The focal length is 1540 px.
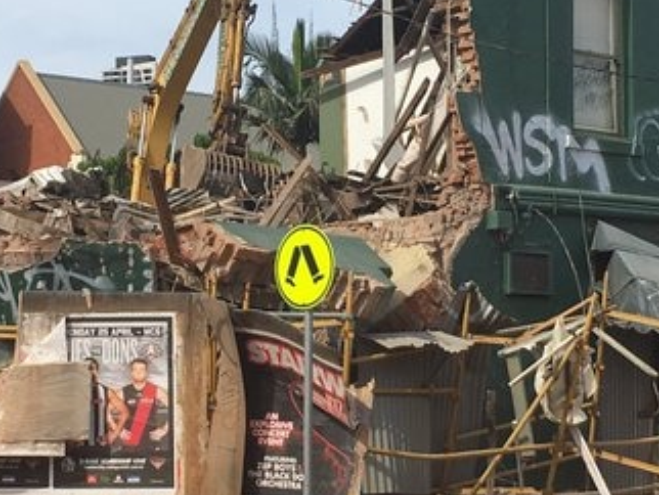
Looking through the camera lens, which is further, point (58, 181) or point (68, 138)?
point (68, 138)

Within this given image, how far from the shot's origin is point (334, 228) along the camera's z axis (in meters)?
16.9

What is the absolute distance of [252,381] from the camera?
12.4m

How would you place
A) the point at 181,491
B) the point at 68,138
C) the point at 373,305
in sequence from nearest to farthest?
the point at 181,491 → the point at 373,305 → the point at 68,138

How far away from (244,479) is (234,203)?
602 cm

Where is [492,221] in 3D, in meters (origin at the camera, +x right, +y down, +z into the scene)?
(1.71, -0.27, 16.23)

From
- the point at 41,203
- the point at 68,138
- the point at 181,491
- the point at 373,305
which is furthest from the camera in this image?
the point at 68,138

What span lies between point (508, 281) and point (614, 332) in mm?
1247

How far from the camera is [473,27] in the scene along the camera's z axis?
54.4 feet

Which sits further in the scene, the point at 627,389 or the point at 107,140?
the point at 107,140

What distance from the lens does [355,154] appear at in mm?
19884

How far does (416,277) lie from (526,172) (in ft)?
8.68

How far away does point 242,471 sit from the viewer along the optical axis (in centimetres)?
1218

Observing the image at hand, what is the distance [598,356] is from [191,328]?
442cm

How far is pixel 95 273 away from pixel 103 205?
2.25 metres

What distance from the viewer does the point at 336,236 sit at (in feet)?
51.9

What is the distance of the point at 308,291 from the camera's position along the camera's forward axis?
10.6m

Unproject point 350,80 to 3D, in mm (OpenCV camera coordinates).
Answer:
(280, -2176, 20119)

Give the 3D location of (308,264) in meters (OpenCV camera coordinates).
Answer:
(-0.15, 0.12, 10.64)

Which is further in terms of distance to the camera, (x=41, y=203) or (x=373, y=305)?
(x=41, y=203)

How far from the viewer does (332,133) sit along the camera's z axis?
67.1 feet

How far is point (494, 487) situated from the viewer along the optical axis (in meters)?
15.0

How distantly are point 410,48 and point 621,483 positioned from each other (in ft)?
19.6
